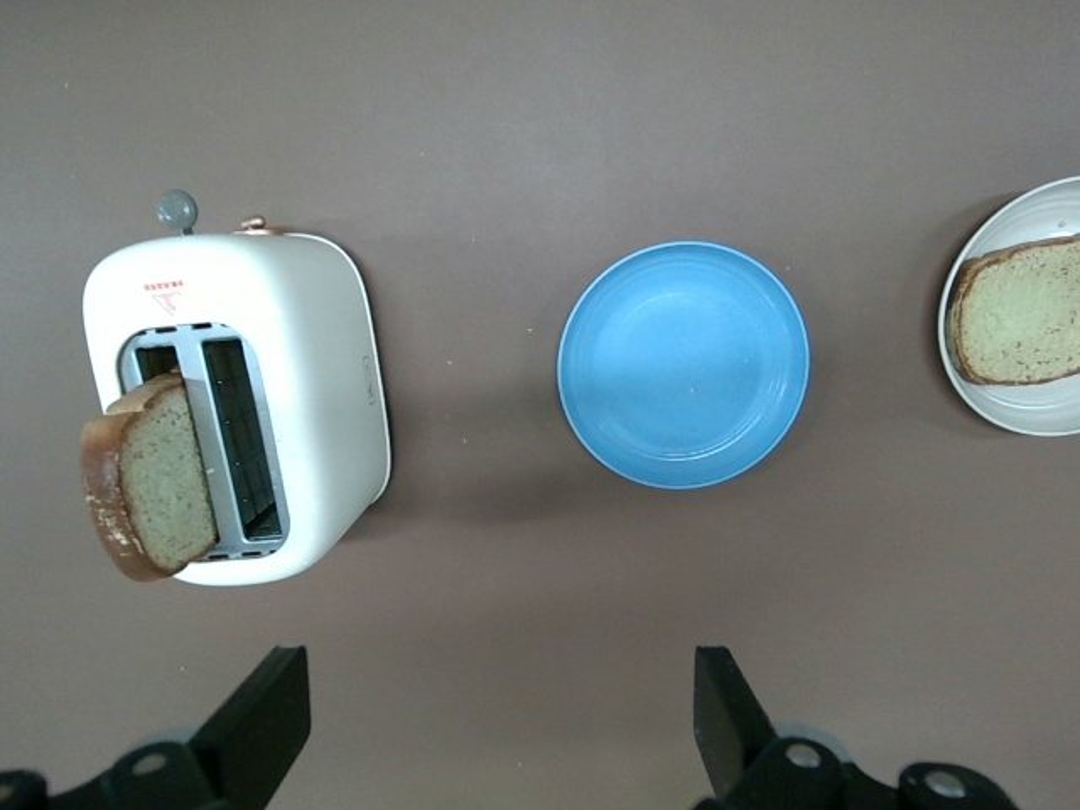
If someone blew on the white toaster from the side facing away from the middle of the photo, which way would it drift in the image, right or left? right
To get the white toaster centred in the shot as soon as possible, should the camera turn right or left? left
